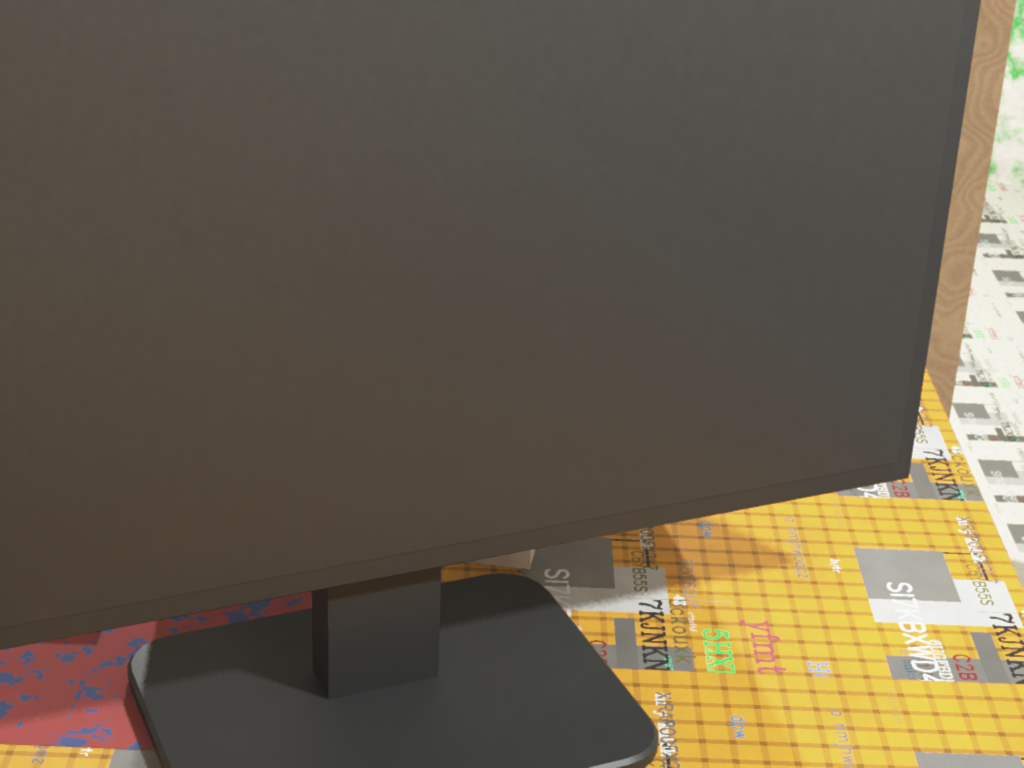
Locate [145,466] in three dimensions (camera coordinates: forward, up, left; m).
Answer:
(0.761, -0.034, 0.152)

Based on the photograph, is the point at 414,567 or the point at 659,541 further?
the point at 659,541

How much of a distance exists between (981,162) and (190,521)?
4.771ft

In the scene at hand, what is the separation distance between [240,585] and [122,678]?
0.121 metres

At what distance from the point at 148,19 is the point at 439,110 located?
125 millimetres

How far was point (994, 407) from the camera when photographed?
312.4cm

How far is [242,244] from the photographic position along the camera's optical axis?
28.97 inches

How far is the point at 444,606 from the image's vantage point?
93.7 cm

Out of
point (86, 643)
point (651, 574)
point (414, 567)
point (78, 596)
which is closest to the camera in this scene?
point (78, 596)

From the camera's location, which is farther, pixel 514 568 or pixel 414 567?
pixel 514 568

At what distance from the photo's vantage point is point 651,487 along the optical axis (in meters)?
0.872

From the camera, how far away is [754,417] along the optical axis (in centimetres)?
87.9

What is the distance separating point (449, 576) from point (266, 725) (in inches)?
6.68

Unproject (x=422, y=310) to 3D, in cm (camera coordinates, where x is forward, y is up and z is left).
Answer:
(78.2, 3.1, 3.8)

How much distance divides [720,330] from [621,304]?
56mm

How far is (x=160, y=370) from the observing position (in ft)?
2.444

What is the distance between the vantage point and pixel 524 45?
74.8 cm

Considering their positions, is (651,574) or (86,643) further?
(651,574)

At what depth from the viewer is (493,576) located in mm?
965

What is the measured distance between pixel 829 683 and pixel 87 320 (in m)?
0.410

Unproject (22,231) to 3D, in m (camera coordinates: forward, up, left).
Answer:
(0.698, 0.058, 0.186)

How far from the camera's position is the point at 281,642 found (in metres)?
0.903

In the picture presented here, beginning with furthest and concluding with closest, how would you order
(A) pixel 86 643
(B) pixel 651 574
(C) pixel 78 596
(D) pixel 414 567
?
1. (B) pixel 651 574
2. (A) pixel 86 643
3. (D) pixel 414 567
4. (C) pixel 78 596
